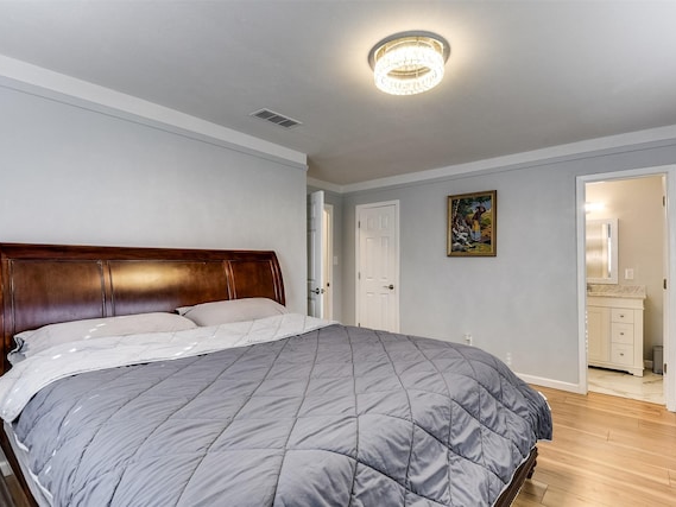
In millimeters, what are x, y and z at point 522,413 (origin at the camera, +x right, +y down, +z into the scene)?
(934, 813, 1817)

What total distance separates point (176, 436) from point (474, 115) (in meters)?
2.92

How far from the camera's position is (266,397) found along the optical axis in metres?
1.32

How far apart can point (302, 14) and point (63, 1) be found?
1.10 metres

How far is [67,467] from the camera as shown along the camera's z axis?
1087 mm

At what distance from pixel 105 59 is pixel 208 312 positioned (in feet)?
5.59

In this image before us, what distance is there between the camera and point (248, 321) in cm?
265

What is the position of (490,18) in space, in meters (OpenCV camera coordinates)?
(0.74, -1.14, 1.74)

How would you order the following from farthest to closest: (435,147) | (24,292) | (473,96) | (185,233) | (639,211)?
(639,211)
(435,147)
(185,233)
(473,96)
(24,292)

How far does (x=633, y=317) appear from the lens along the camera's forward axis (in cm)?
409

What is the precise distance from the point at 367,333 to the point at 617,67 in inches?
88.6

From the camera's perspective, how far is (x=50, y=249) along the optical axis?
7.47 ft

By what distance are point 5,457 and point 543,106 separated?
380cm

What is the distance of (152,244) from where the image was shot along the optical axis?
2.82 meters

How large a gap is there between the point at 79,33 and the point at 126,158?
89 centimetres

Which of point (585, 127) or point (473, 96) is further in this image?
point (585, 127)

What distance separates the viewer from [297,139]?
11.6ft

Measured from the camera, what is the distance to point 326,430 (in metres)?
1.06

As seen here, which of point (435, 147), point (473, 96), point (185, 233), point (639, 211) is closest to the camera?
point (473, 96)

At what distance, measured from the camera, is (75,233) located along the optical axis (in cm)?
246

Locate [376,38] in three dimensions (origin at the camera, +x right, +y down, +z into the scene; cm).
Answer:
(20, -113, 192)

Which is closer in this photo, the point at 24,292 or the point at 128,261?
the point at 24,292

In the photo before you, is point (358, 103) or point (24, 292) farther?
point (358, 103)
